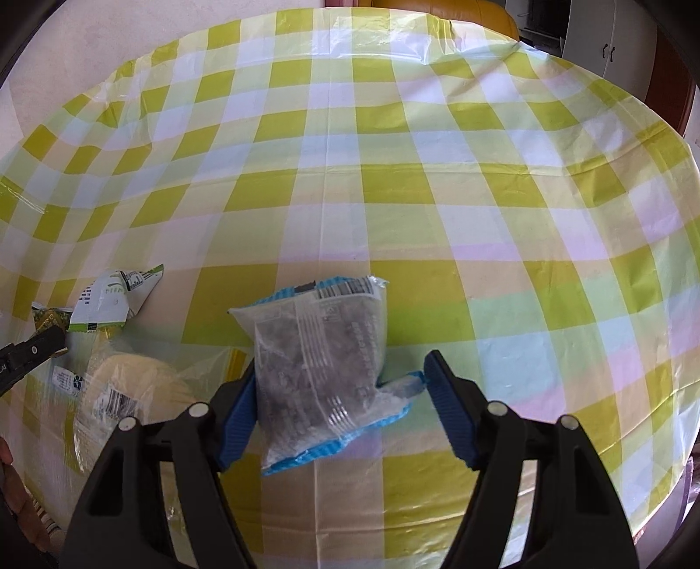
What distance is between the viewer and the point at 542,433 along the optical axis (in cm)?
6.2

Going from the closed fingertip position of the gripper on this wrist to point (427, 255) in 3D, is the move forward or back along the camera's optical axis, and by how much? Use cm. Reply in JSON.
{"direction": "forward", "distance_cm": 3.7}

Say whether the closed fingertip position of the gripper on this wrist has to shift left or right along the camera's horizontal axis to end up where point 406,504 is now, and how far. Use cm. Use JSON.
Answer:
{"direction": "right", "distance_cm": 2.5}

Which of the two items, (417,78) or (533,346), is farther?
(417,78)

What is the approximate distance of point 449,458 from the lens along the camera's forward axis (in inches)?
4.02

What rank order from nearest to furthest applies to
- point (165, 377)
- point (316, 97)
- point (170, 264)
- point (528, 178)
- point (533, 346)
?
point (165, 377), point (533, 346), point (170, 264), point (528, 178), point (316, 97)

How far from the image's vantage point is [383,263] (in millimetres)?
163

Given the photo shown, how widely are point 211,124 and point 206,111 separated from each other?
34mm

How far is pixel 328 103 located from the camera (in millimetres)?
266

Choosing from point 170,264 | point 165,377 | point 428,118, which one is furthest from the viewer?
point 428,118

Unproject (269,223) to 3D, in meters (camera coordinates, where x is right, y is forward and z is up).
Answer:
(-0.057, 0.185, 0.047)

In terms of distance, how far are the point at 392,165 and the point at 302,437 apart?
0.715 feet

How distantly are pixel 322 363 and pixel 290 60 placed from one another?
15.55 inches

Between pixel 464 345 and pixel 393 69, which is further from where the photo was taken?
pixel 393 69

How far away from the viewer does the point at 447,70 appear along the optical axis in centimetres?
26.1

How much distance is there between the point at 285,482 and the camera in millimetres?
97

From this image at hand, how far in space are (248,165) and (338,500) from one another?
269mm

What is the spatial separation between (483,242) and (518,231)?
0.038 metres

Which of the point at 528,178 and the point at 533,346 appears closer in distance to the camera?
the point at 533,346

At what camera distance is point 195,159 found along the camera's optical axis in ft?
0.796

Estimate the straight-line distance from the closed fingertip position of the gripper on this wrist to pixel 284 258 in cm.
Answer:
7.9

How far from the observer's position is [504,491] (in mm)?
41

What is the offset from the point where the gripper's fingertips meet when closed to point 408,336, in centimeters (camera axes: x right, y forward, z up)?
(3.0, 0.8, 1.1)

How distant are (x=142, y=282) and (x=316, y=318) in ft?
0.439

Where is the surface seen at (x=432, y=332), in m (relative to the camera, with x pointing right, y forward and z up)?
(0.045, 0.138, -0.024)

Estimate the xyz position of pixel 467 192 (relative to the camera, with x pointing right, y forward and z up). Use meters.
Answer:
(0.099, 0.199, 0.079)

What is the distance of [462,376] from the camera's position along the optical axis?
12.4 cm
